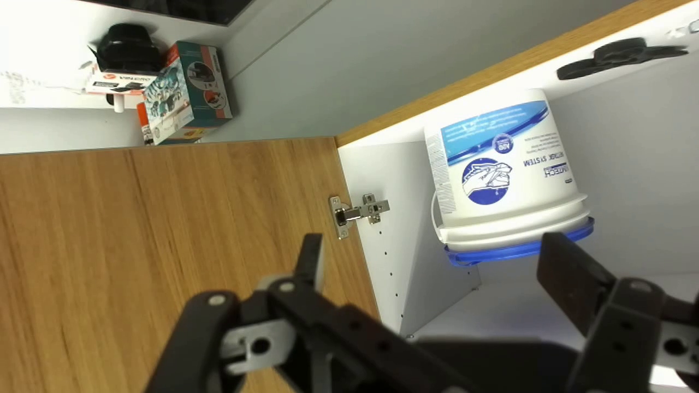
the white bucket seen at (x=502, y=175) depth (from camera): 455 millimeters
pixel (x=416, y=162) to pixel (x=433, y=63) dist: 277 millimeters
pixel (x=40, y=236) range from camera: 306 millimeters
pixel (x=128, y=72) to pixel (x=416, y=162) depth separation: 477 millimeters
nearest pick (pixel (x=433, y=63), the metal hinge seen at (x=354, y=213)): the metal hinge seen at (x=354, y=213)
further back: pixel (x=195, y=94) or pixel (x=345, y=47): pixel (x=195, y=94)
